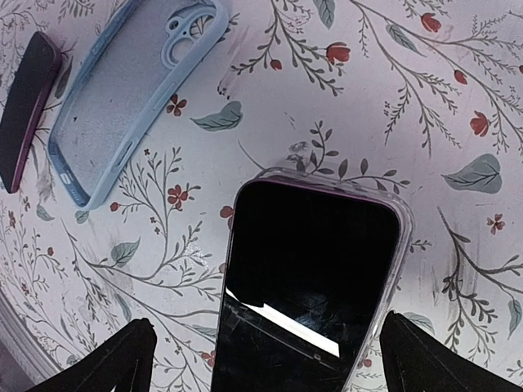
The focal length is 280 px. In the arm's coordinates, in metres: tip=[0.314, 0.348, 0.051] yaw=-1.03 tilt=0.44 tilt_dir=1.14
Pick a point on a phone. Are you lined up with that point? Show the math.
Phone: at (310, 277)
Going straight down, the gripper lands at: (279, 310)
Gap right in the image ≈ 0.014 m
Gap up in the image ≈ 0.017 m
Image right, in the arm's axes = (cos(yaw), sin(yaw)) = (cos(-1.03), sin(-1.03)) = (0.515, -0.857)
Image up, in the arm's axes = (-sin(yaw), cos(yaw)) = (0.857, 0.515)
Move = gap right × image right + gap up × image up = 0.014 × (0.515, -0.857) + 0.017 × (0.857, 0.515) = (0.022, -0.003) m
Target = tip + move = (0.314, 0.348) + (0.022, -0.003) = (0.336, 0.345) m
Distance to move = √(0.022² + (-0.003)²) = 0.022 m
Lined up (within 0.02 m)? 0.022 ≥ 0.02, so no
